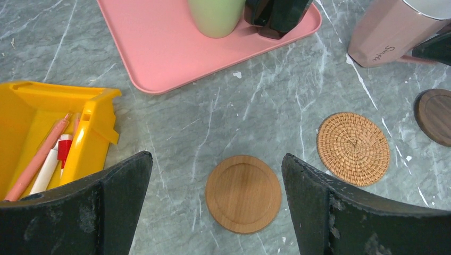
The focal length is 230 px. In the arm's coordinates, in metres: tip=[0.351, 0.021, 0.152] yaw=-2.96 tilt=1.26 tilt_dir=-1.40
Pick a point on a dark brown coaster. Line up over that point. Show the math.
Dark brown coaster: pixel (433, 102)
Going straight down, the gripper lands at: (213, 184)
Offset right in the picture ≈ 0.317 m
Offset up in the picture ≈ 0.124 m
Picture right, in the arm's axes = (cos(yaw), sin(yaw)) = (cos(-2.96), sin(-2.96)) = (-0.984, -0.181)
Picture up, in the arm's axes = (-sin(yaw), cos(yaw)) = (0.181, -0.984)
Move = offset right × picture right + offset up × picture up = 0.317 × (-0.984, -0.181) + 0.124 × (0.181, -0.984) = (-0.289, -0.179) m
Target = tip + move = (0.351, 0.021) + (-0.289, -0.179) = (0.062, -0.158) m
Length of the move = √((-0.289)² + (-0.179)²) = 0.340 m
Already lined up (within 0.02 m)? 0.340 ≥ 0.02, so no
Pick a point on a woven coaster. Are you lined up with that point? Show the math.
Woven coaster: pixel (352, 143)
Going straight down, the gripper lands at: (213, 184)
Offset right in the picture ≈ 0.182 m
Offset up in the picture ≈ 0.056 m
Picture right, in the arm's axes = (cos(yaw), sin(yaw)) = (cos(-2.96), sin(-2.96)) = (-0.984, -0.181)
Picture up, in the arm's axes = (-sin(yaw), cos(yaw)) = (0.181, -0.984)
Move = offset right × picture right + offset up × picture up = 0.182 × (-0.984, -0.181) + 0.056 × (0.181, -0.984) = (-0.169, -0.088) m
Target = tip + move = (0.351, 0.021) + (-0.169, -0.088) = (0.182, -0.067) m
Length of the move = √((-0.169)² + (-0.088)²) = 0.191 m
Lined up (within 0.02 m)? 0.191 ≥ 0.02, so no
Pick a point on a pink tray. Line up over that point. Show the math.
Pink tray: pixel (171, 56)
Going straight down, the gripper lands at: (213, 184)
Offset right in the picture ≈ -0.067 m
Offset up in the picture ≈ 0.178 m
Picture right, in the arm's axes = (cos(yaw), sin(yaw)) = (cos(-2.96), sin(-2.96)) = (-0.984, -0.181)
Picture up, in the arm's axes = (-sin(yaw), cos(yaw)) = (0.181, -0.984)
Move = offset right × picture right + offset up × picture up = -0.067 × (-0.984, -0.181) + 0.178 × (0.181, -0.984) = (0.098, -0.163) m
Target = tip + move = (0.351, 0.021) + (0.098, -0.163) = (0.449, -0.142) m
Length of the move = √(0.098² + (-0.163)²) = 0.190 m
Already lined up (within 0.02 m)? 0.190 ≥ 0.02, so no
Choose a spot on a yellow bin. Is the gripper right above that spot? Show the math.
Yellow bin: pixel (36, 103)
Going straight down, the gripper lands at: (213, 184)
Offset right in the picture ≈ -0.216 m
Offset up in the picture ≈ 0.086 m
Picture right, in the arm's axes = (cos(yaw), sin(yaw)) = (cos(-2.96), sin(-2.96)) = (-0.984, -0.181)
Picture up, in the arm's axes = (-sin(yaw), cos(yaw)) = (0.181, -0.984)
Move = offset right × picture right + offset up × picture up = -0.216 × (-0.984, -0.181) + 0.086 × (0.181, -0.984) = (0.228, -0.046) m
Target = tip + move = (0.351, 0.021) + (0.228, -0.046) = (0.579, -0.025) m
Length of the move = √(0.228² + (-0.046)²) = 0.233 m
Lined up (within 0.02 m)? 0.233 ≥ 0.02, so no
